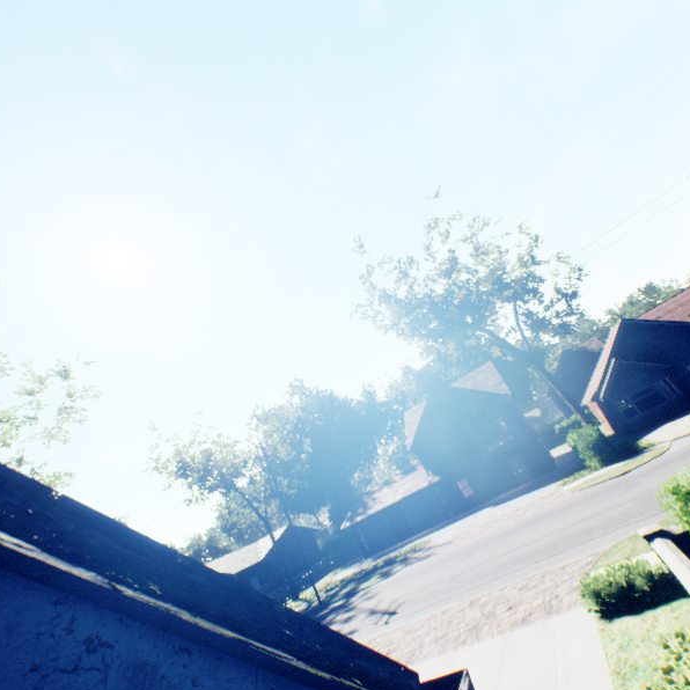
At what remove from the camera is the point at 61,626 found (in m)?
0.78

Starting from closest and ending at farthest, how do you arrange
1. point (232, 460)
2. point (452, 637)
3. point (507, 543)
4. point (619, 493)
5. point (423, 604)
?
point (452, 637) → point (423, 604) → point (619, 493) → point (507, 543) → point (232, 460)

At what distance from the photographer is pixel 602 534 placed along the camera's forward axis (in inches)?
491

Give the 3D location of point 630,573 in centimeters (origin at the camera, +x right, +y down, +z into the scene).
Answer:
(622, 500, 818)

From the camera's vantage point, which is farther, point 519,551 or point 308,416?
point 308,416

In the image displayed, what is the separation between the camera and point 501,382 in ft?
117

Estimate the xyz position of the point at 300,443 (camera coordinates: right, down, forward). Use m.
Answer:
(-7.45, 16.67, 61.96)

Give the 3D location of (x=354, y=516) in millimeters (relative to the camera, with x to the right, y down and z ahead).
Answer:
(1018, 17817, 38346)

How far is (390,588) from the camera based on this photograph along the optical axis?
20.0 m

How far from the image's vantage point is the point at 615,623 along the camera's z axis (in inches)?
302

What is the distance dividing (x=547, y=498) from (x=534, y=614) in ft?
46.5

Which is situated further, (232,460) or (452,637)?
(232,460)

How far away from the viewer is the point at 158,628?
36.3 inches

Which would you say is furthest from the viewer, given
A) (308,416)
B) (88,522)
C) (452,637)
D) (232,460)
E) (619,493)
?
(308,416)

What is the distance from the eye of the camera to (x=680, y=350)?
29.0 m

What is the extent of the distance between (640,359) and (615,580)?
28371 mm

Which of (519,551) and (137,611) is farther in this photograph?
(519,551)

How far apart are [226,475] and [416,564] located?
21.8 m

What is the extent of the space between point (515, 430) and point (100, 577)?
3554cm

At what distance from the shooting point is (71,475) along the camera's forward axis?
2101cm

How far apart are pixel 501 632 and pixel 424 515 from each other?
2770 cm

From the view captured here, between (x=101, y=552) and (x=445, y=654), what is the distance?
40.7 feet

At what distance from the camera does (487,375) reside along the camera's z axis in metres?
38.0
